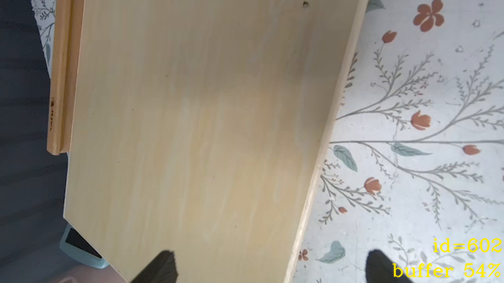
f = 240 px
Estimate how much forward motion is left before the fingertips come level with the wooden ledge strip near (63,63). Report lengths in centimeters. Roughly 20.4 centimetres.
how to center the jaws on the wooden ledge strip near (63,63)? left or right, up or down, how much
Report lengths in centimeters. 22.8 centimetres left and 2.8 centimetres up.
